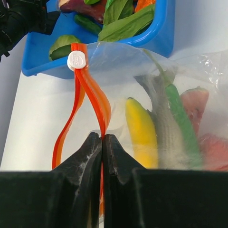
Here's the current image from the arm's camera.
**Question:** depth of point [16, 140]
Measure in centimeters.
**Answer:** About 69.1 centimeters

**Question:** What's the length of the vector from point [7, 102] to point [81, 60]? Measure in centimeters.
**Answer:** About 73.1 centimeters

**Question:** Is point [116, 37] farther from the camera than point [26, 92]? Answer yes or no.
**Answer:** No

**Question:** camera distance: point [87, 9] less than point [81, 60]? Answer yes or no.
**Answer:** No

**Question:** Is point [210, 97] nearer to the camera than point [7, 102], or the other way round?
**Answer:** Point [210, 97]

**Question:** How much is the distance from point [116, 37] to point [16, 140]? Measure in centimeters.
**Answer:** About 50.3 centimeters

